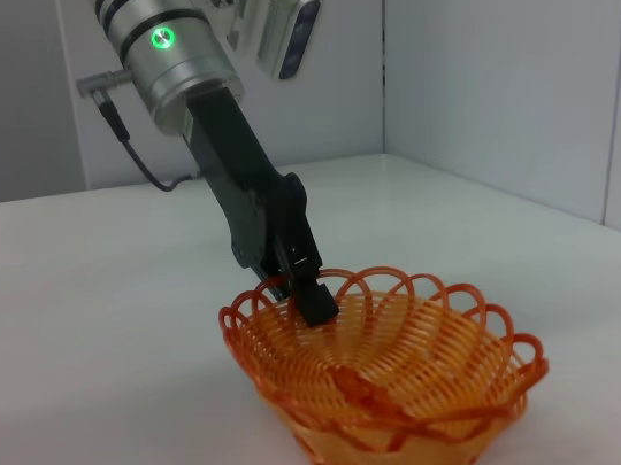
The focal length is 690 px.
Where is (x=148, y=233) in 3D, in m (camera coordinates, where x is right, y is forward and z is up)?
(-0.148, 0.649, -0.001)

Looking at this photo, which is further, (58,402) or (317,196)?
(317,196)

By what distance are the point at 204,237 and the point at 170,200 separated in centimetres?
14.5

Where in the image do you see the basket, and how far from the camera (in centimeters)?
(390, 402), 34.3 centimeters

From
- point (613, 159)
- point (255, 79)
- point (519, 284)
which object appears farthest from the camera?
point (255, 79)

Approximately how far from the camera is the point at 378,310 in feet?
1.27

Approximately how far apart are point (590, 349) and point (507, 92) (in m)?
0.37

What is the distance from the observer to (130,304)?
1.616ft

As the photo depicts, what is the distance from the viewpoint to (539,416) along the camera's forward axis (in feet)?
1.11

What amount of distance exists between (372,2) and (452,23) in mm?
159

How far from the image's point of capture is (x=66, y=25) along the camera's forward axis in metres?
0.77

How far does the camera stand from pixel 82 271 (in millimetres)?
563

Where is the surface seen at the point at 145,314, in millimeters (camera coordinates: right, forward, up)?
(-111, 476, -55)

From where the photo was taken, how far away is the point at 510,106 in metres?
0.70

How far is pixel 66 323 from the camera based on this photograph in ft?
1.54

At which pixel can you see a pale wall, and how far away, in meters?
(505,63), 0.699 meters

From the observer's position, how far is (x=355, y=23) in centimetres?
89.1

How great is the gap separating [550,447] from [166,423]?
184 millimetres
